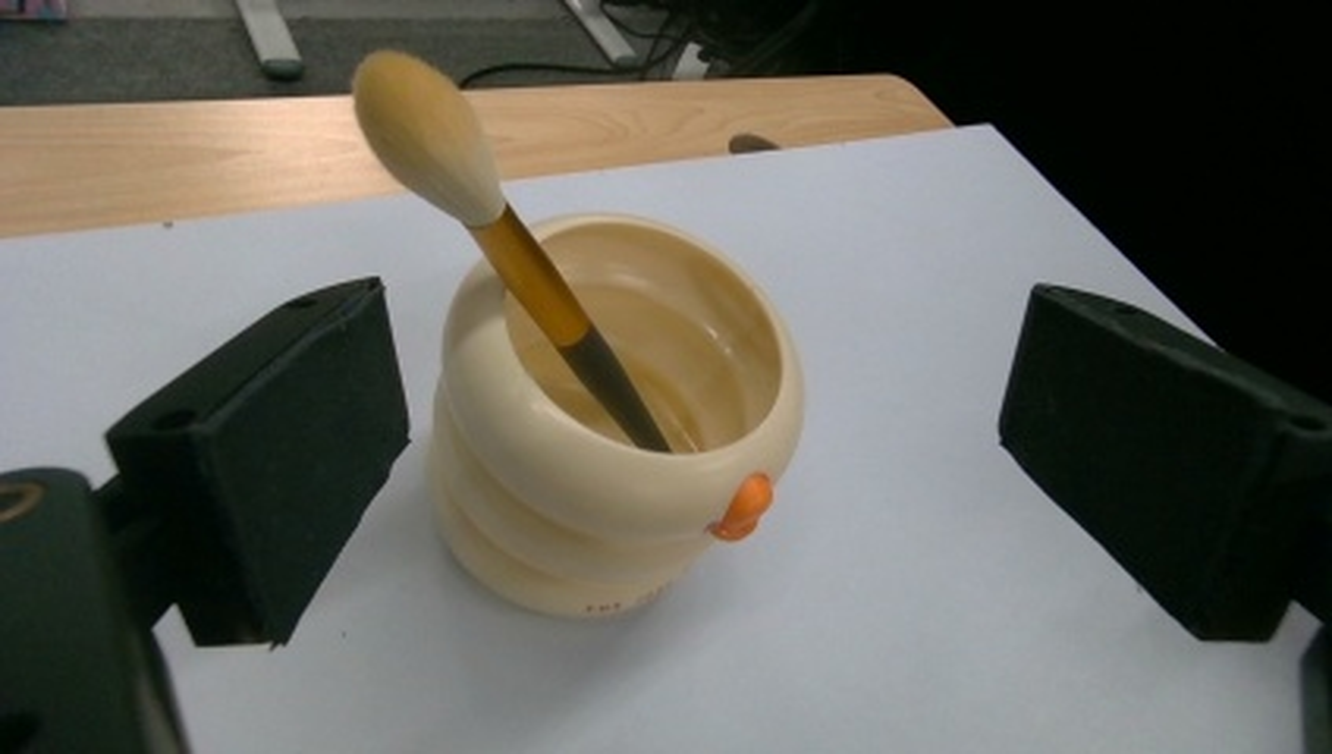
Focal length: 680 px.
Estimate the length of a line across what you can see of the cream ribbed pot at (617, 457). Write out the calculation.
True size ≈ 12.3 cm
Edges: (451, 545), (737, 267)
Size in pixels = sqrt((737 - 451)^2 + (545 - 267)^2) = 399 px
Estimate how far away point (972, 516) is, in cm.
32.1
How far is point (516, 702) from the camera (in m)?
0.210
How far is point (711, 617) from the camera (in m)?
0.248
